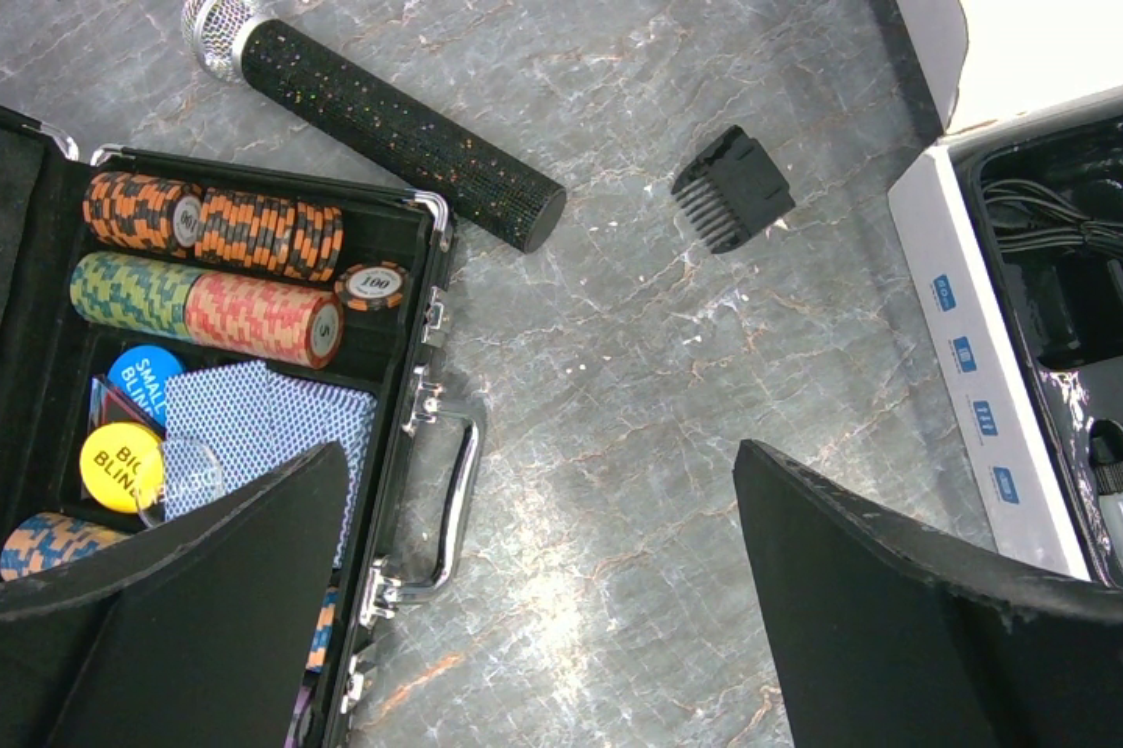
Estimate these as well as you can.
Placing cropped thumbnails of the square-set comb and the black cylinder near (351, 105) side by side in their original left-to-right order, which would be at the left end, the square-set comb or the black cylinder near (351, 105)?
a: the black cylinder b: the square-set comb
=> a
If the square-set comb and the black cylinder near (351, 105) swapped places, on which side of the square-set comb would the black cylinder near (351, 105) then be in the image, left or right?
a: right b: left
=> a
